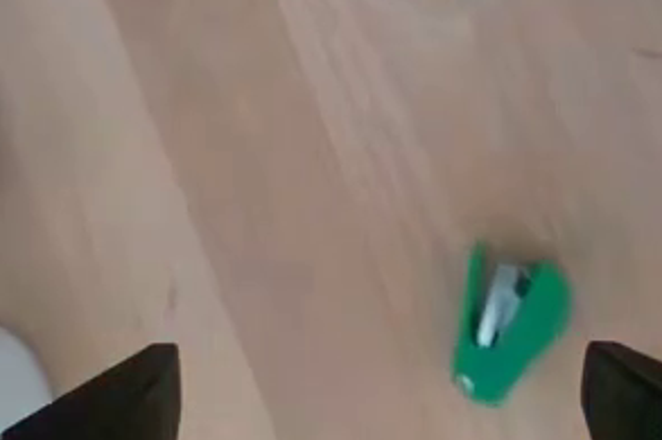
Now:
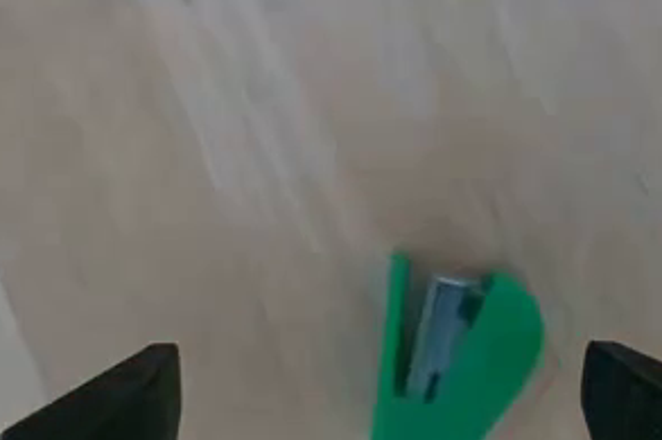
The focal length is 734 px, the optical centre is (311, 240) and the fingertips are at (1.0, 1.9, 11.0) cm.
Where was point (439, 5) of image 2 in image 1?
[513, 74]
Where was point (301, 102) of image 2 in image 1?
[412, 136]
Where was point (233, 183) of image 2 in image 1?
[360, 184]
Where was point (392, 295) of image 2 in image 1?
[470, 275]
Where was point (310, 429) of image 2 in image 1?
[408, 358]
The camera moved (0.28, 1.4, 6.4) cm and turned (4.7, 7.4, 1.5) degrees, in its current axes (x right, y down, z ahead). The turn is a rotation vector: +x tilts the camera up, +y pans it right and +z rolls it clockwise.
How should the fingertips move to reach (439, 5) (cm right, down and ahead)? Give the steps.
Same point in image 1: (513, 74)
Lens distortion: small
Without the rotation = (513, 74) rotated by (-4.7, -7.4, -1.5) degrees = (408, 136)
Shift in y = 136 - 5 = 131 px
Pixels from centre = 136 - 240 = -104 px
Depth = (focal length * move down - pixels from centre * move ahead) / shift = (734 * 1.4 - (-104) * 6.4) / 131 = (1027.6 - (-665.6)) / 131 = 1693.2 / 131 = 12.9 cm
Right of the camera = (x - centre x) * depth / focal length = (439 - 311) * 12.9 / 734 = 2.2 cm
Down from the camera = (y - centre y) * depth / focal length = (5 - 240) * 12.9 / 734 = -4.1 cm
Offset = (right, down, depth) - fingertips = (2.2, -4.1, 12.9) - (1.0, 1.9, 11.0) = (1.2, -6.0, 1.9) cm
Between the fingers? no
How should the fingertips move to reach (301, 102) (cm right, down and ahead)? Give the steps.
Same point in image 1: (412, 136)
Lens distortion: small
Without the rotation = (412, 136) rotated by (-4.7, -7.4, -1.5) degrees = (314, 196)
Shift in y = 196 - 102 = 94 px
Pixels from centre = 196 - 240 = -44 px
Depth = (focal length * move down - pixels from centre * move ahead) / shift = (734 * 1.4 - (-44) * 6.4) / 94 = (1027.6 - (-281.6)) / 94 = 1309.2 / 94 = 13.9 cm
Right of the camera = (x - centre x) * depth / focal length = (301 - 311) * 13.9 / 734 = -0.2 cm
Down from the camera = (y - centre y) * depth / focal length = (102 - 240) * 13.9 / 734 = -2.6 cm
Offset = (right, down, depth) - fingertips = (-0.2, -2.6, 13.9) - (1.0, 1.9, 11.0) = (-1.2, -4.5, 2.9) cm
Between the fingers? no
